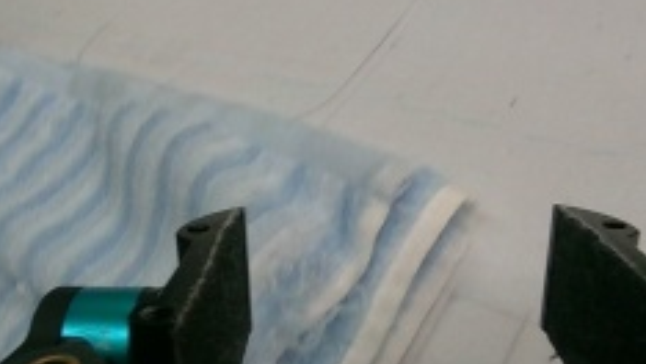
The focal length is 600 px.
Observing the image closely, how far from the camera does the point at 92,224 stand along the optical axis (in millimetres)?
196

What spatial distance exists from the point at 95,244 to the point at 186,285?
0.415 ft

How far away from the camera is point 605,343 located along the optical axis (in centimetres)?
8.1

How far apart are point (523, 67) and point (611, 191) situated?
0.195ft

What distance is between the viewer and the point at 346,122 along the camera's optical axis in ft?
0.681

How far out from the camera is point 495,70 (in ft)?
0.677

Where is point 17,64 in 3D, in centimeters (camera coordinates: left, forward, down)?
(12.3, 24.9, -4.7)

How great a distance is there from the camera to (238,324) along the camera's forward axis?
9.3cm

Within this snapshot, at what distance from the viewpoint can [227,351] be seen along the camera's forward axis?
86 mm

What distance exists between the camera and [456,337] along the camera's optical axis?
145mm

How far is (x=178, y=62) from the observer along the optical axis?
0.853 feet

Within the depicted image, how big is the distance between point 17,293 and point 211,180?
74mm

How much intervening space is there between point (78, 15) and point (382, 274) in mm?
238

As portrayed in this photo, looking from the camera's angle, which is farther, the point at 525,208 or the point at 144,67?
the point at 144,67

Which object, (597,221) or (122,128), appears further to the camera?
(122,128)

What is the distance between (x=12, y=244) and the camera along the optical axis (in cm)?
19.6

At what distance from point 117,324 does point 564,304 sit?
0.067m

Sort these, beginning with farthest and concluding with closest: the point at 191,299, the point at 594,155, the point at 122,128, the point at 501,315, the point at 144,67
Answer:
the point at 144,67 → the point at 122,128 → the point at 594,155 → the point at 501,315 → the point at 191,299

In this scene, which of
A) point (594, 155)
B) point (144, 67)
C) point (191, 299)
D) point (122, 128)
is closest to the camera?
point (191, 299)

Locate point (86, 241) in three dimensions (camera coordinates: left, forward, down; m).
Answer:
(0.075, 0.192, 0.019)

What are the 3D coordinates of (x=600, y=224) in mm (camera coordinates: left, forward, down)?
(-42, 90, 7)

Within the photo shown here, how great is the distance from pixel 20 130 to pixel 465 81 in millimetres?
164

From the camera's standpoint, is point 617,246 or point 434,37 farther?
point 434,37
